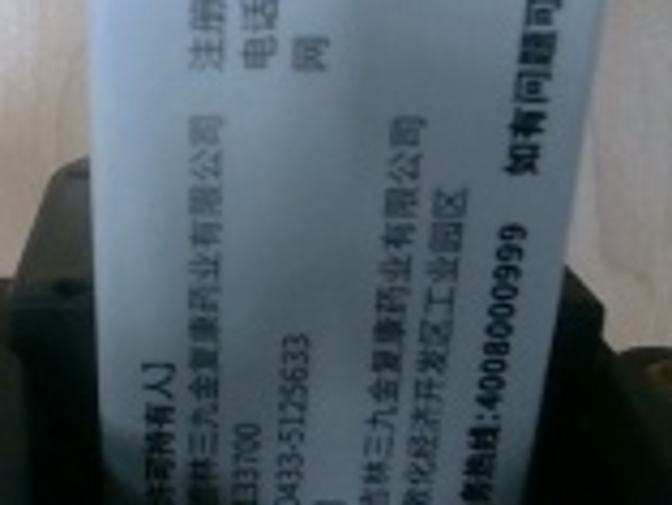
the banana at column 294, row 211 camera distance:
banana not found
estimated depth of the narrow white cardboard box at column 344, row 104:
2.5 in
